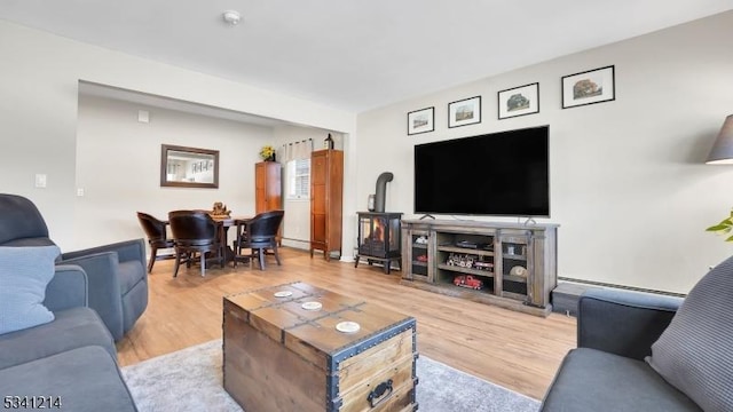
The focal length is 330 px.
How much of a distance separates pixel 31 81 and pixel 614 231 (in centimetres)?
516

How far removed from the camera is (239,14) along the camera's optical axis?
8.32ft

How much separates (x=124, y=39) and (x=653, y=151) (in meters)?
4.65

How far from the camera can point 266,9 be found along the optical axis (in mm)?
2475

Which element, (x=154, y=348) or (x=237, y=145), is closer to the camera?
(x=154, y=348)

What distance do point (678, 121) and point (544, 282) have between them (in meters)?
1.67

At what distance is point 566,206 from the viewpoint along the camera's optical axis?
3.24m

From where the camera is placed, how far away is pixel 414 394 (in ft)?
4.78

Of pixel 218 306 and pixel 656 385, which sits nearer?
pixel 656 385

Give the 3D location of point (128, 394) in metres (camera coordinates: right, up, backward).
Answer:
(-0.65, -0.51, -0.90)

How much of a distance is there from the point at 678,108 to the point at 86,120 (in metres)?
7.00

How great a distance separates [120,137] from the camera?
514 centimetres

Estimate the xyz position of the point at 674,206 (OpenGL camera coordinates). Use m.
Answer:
(2.49, 0.00, -2.67)

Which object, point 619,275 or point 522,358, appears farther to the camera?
point 619,275

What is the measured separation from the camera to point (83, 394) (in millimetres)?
853

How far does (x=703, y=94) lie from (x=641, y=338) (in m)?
2.49

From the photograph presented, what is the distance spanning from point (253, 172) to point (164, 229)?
2.56m

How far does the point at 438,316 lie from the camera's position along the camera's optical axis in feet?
9.33

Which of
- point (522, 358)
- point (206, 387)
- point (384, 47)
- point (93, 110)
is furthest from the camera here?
point (93, 110)

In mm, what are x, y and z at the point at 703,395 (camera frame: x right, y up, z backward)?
(874, -491, -855)

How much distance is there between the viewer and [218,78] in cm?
376

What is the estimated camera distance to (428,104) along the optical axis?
4.36m

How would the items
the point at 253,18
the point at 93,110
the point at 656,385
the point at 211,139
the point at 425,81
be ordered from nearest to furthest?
the point at 656,385 < the point at 253,18 < the point at 425,81 < the point at 93,110 < the point at 211,139
